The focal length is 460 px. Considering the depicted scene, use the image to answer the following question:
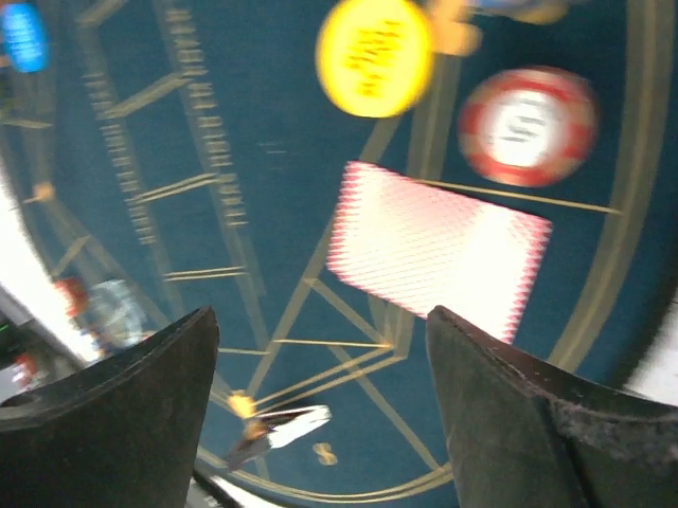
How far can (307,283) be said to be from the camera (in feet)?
0.882

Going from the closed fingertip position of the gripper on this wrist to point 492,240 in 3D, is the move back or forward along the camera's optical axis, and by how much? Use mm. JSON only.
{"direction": "forward", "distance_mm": 50}

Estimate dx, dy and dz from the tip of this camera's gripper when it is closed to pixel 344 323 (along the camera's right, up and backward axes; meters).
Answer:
(0.009, -0.020, -0.113)

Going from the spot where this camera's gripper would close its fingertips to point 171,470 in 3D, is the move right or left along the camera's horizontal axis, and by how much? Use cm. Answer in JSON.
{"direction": "left", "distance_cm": 3.3}

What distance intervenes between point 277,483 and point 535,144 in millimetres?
313

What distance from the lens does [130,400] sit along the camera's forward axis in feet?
0.270

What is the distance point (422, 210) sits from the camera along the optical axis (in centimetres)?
21.3

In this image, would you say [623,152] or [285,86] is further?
[285,86]

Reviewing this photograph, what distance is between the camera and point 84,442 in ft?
0.218

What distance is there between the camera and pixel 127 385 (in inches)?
3.23

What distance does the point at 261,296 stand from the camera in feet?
0.969

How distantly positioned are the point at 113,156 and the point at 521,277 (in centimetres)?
30.0

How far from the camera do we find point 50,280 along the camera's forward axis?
1.599ft

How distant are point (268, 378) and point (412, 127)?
20.1cm

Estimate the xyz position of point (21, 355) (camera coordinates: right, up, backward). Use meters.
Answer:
(-0.435, -0.139, -0.606)

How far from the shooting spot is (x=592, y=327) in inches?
7.38

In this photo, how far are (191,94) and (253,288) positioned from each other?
0.126m

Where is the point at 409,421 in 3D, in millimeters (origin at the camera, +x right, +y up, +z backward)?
(40, -95, -258)

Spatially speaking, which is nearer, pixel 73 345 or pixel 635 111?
pixel 635 111

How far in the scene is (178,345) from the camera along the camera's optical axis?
109 millimetres

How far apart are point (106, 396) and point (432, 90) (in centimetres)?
16.9

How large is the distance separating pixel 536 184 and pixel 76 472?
0.576 feet

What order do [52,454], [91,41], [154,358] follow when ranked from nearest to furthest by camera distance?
1. [52,454]
2. [154,358]
3. [91,41]

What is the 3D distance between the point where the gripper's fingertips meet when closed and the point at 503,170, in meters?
0.087

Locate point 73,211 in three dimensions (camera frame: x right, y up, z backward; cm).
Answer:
(-24.1, 3.9, -40.6)

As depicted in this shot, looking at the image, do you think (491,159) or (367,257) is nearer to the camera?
(491,159)

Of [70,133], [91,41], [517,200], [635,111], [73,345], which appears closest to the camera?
[635,111]
